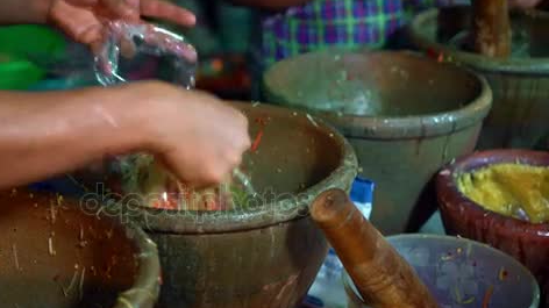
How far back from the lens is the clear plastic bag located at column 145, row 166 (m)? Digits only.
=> 1.295
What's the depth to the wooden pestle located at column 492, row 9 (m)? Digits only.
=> 1.527
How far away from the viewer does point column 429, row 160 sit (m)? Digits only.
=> 1.347
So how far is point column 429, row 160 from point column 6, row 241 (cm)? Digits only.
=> 48.3
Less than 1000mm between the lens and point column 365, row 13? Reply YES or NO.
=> NO
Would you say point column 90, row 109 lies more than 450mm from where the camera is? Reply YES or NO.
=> YES
